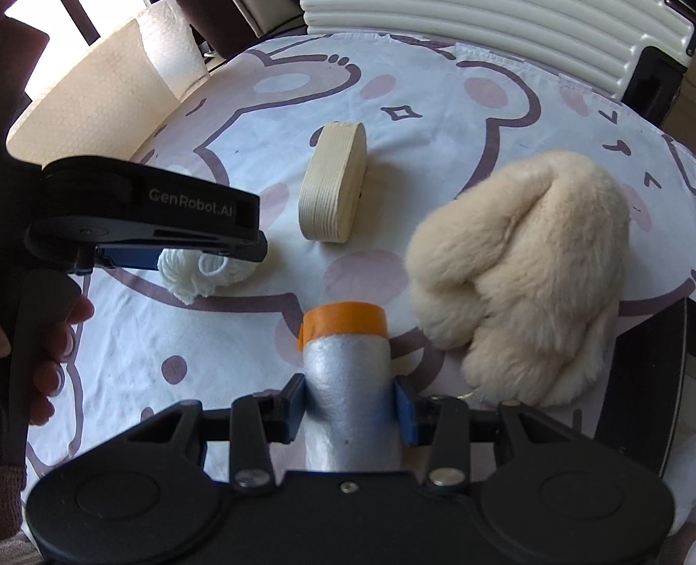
**Question:** The yarn at 202,271 and the silver tube at 350,392: which is further from the camera?
[1] the yarn
[2] the silver tube
**Answer:** 1

**Question:** Where along the depth axis is the surface at 531,131, counting from the camera?
[1] 0.243 m
[2] 0.161 m
[3] 0.367 m
**Answer:** 1

**Question:** How far does the surface at 242,124 lie from the point of view of this shot?
[1] 1.038 m
[2] 0.455 m
[3] 0.687 m
[4] 0.301 m
**Answer:** 4

**Question:** I need to know which is nearer the camera, the surface at 490,487 or the surface at 564,350.
[1] the surface at 564,350
[2] the surface at 490,487
**Answer:** 2

**Question:** How far back is the surface at 146,209 relative to the surface at 122,455, as seen by the camera?
[1] 0.140 m
[2] 0.037 m
[3] 0.071 m
[4] 0.019 m
**Answer:** 2

**Question:** What depth would a depth sensor at the camera report for the surface at 493,74?
[1] 0.151 m
[2] 0.277 m
**Answer:** 2

